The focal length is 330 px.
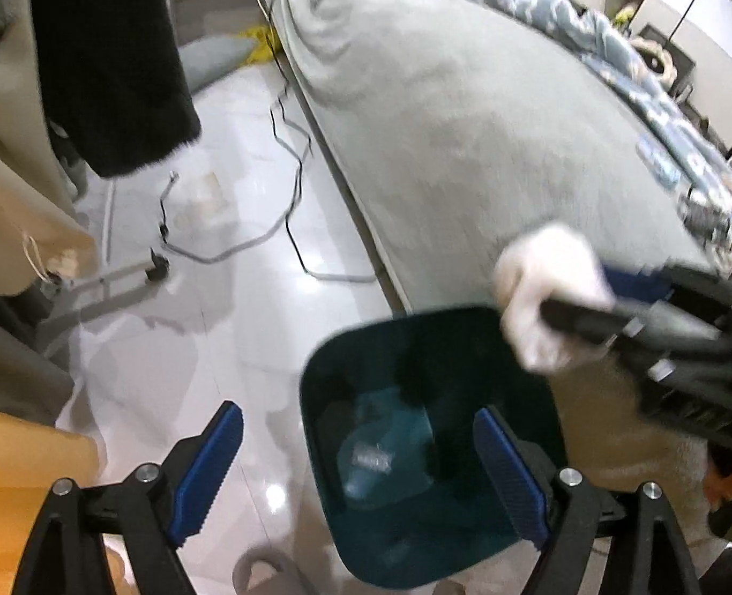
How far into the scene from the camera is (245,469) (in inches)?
16.86

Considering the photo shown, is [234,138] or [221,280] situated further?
[234,138]

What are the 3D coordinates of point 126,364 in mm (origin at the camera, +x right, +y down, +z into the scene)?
(-413, 110, 450)

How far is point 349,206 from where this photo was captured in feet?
2.277

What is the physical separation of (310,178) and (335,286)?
0.287 m

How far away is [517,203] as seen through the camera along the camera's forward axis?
10.42 inches

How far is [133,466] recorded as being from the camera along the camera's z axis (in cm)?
38.0

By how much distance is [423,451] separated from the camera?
47.7 centimetres

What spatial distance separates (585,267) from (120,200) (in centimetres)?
84.9

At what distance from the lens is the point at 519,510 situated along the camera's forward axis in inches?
2.64

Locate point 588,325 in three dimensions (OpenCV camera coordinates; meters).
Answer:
(0.093, 0.010, 0.115)

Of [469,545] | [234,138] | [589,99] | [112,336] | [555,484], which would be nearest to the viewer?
[555,484]

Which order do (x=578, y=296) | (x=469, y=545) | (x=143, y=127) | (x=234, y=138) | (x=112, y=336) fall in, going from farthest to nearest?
1. (x=234, y=138)
2. (x=112, y=336)
3. (x=143, y=127)
4. (x=469, y=545)
5. (x=578, y=296)

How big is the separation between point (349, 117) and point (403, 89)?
183 millimetres

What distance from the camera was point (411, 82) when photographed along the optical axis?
0.364m

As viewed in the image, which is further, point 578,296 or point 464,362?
point 464,362

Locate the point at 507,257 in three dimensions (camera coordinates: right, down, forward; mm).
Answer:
(68, -20, 149)

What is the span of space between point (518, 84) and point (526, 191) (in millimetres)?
136

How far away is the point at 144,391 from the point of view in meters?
0.440

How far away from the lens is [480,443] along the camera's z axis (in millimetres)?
98

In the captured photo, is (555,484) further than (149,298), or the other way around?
(149,298)

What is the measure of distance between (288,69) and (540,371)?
119.2 centimetres

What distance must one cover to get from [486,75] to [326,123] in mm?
428
